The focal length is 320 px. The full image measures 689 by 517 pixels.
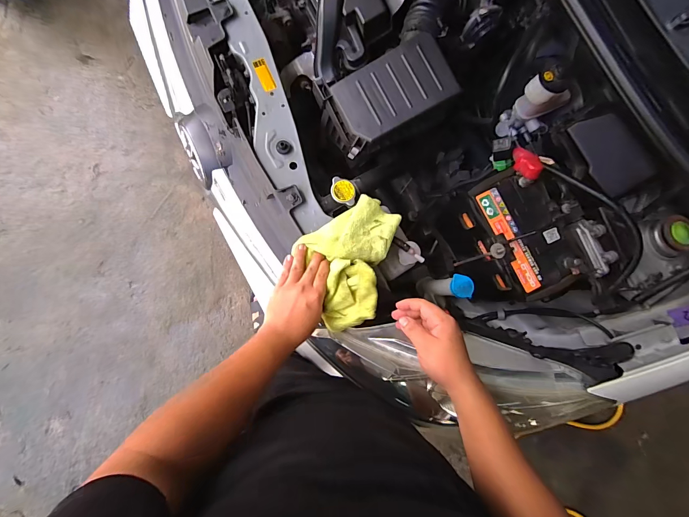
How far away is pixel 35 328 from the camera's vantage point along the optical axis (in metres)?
1.234

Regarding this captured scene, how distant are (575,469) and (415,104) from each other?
1.777 m

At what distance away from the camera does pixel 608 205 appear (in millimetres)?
532

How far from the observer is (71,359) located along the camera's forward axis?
123.9 centimetres

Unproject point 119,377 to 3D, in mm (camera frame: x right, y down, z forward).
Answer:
(-873, 461, 1241)

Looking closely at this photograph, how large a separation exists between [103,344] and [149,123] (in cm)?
92.0

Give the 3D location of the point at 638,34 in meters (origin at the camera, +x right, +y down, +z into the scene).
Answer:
(0.428, -0.326, 0.466)

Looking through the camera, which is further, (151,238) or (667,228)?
(151,238)

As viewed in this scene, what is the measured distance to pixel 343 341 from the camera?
570mm

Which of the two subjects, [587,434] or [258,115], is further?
[587,434]

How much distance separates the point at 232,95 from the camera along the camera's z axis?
1.977 feet

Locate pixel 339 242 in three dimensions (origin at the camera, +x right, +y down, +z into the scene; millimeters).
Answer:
(-8, -27, 541)

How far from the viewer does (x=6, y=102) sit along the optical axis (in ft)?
4.282

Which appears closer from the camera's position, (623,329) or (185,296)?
(623,329)

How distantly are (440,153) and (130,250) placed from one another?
4.038 feet

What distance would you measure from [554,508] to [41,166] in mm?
1845

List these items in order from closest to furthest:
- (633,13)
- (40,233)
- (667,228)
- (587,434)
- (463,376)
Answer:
(463,376), (633,13), (667,228), (40,233), (587,434)

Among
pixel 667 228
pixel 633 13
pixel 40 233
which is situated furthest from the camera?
pixel 40 233

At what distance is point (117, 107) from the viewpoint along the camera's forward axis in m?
1.355

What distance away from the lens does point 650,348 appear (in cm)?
47.6

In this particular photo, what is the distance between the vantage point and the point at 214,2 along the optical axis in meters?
0.610

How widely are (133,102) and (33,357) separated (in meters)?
1.081

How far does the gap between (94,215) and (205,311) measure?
590 mm
